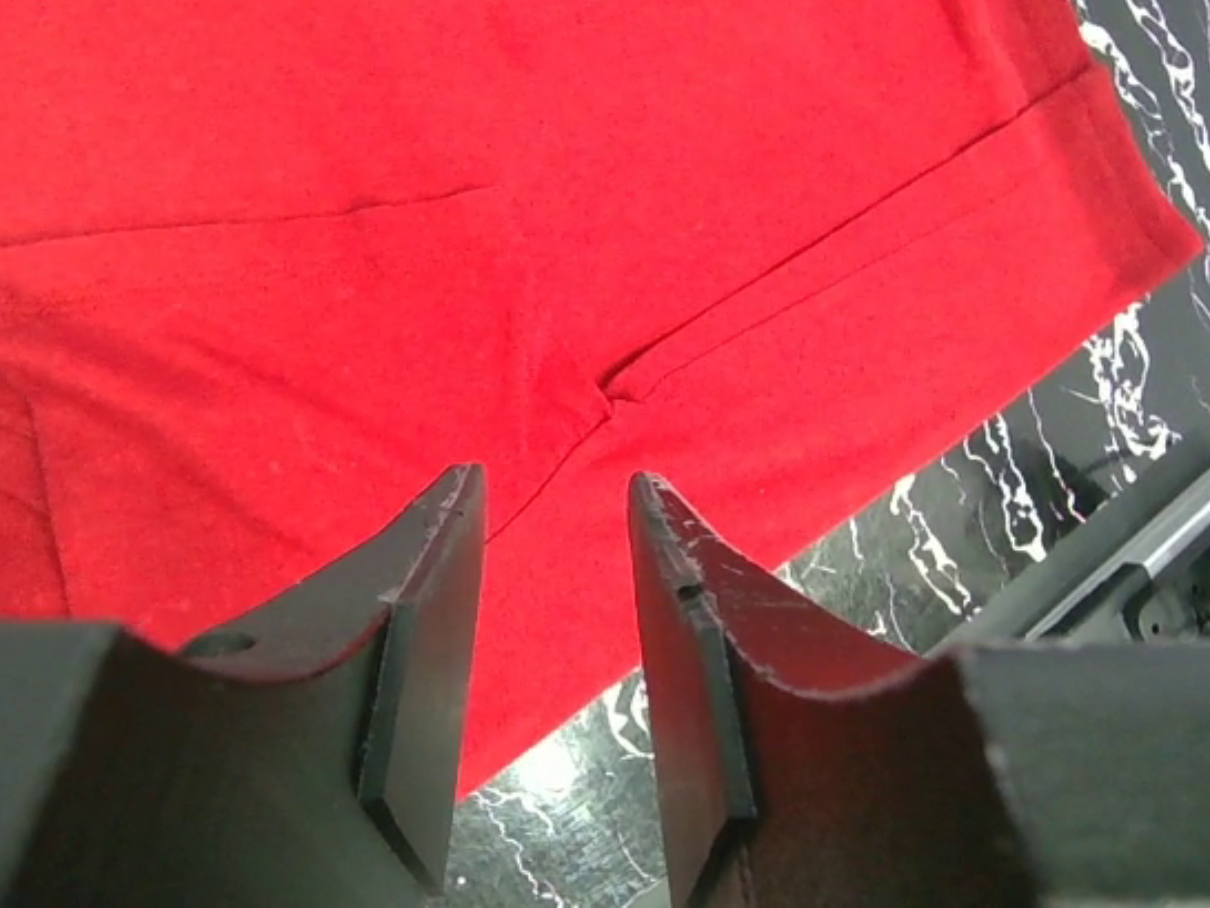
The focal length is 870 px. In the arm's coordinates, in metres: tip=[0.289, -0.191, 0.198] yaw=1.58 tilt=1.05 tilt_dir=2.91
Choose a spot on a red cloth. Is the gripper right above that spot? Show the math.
Red cloth: pixel (338, 174)
Going straight down, the gripper lands at: (368, 497)
Offset right in the image ≈ -0.017 m
Offset up in the image ≈ 0.120 m
Image right, in the arm's axes = (cos(yaw), sin(yaw)) = (cos(1.58), sin(1.58)) = (-0.009, 1.000)
Image up, in the arm's axes = (-sin(yaw), cos(yaw)) = (-1.000, -0.009)
Move = offset right · image right + offset up · image up = -0.017 · (-0.009, 1.000) + 0.120 · (-1.000, -0.009) = (-0.120, -0.018) m
New position = tip + move = (0.289, -0.191) + (-0.120, -0.018) = (0.169, -0.209) m
Distance to move = √((-0.120)² + (-0.018)²) = 0.121 m
Lined up (within 0.02 m)? 0.121 ≥ 0.02, so no
